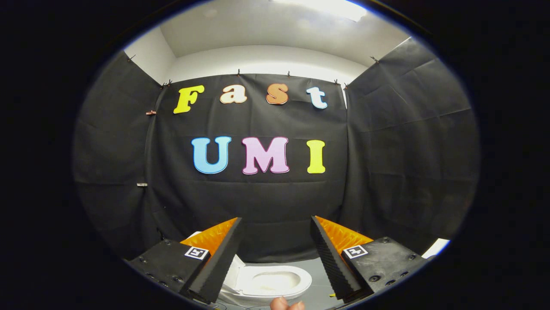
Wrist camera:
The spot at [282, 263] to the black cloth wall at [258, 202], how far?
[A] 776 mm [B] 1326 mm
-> A
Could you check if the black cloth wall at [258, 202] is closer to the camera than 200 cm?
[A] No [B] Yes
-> B
